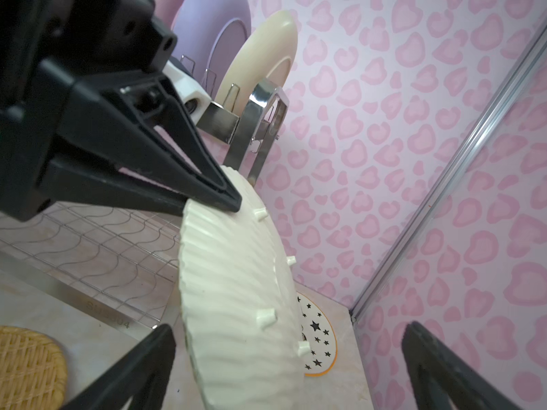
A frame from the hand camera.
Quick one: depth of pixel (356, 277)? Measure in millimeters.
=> 720 mm
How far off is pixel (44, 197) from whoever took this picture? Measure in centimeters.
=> 10.3 cm
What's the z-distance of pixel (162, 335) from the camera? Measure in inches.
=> 3.5 in
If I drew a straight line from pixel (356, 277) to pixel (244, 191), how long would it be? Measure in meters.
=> 0.665 m
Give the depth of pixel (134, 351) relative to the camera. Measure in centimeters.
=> 7.9 cm
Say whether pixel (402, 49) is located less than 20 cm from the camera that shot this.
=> no
